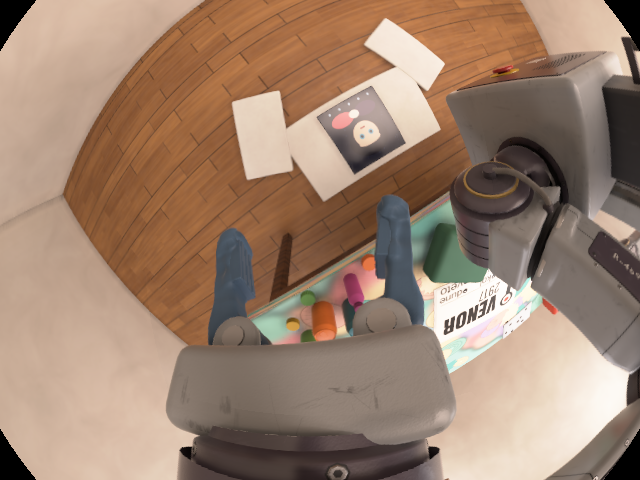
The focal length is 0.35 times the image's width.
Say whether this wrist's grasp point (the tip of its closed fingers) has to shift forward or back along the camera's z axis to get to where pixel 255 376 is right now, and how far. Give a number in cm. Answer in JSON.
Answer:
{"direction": "back", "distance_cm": 8.0}

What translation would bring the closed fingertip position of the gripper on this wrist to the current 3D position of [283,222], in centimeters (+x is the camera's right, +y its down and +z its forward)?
(-21.0, -9.6, 118.8)

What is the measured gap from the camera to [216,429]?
0.106 ft

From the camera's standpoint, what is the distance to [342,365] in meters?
0.04

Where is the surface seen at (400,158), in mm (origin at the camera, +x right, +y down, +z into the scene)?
(469, -475, 1190)

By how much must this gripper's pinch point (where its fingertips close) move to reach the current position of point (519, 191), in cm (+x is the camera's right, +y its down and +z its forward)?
(17.8, -3.4, 1.3)

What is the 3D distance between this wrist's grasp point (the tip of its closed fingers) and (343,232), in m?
1.25

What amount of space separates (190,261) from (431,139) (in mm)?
1765

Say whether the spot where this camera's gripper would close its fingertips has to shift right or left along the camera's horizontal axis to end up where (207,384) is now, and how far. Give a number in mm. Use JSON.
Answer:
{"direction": "left", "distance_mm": 22}

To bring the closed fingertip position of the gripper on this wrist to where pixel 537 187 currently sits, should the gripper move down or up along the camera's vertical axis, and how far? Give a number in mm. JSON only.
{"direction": "up", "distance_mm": 36}

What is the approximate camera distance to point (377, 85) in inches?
39.06

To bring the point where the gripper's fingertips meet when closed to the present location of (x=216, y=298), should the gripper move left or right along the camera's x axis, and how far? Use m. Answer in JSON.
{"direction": "left", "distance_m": 0.039}

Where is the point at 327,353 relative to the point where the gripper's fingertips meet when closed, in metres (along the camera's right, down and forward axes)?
(0.007, 0.032, -0.078)

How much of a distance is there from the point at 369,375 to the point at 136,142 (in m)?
1.67

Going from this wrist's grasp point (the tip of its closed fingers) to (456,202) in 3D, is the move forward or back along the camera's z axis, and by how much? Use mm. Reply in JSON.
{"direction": "forward", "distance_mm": 61}

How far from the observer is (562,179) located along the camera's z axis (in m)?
0.12

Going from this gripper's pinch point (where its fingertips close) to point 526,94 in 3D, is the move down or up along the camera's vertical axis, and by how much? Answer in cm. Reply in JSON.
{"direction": "up", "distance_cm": 12.7}

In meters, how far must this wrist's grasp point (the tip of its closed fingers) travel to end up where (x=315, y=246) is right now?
1.27

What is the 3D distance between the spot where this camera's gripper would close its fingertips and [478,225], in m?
0.15

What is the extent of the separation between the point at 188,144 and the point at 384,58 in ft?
4.01
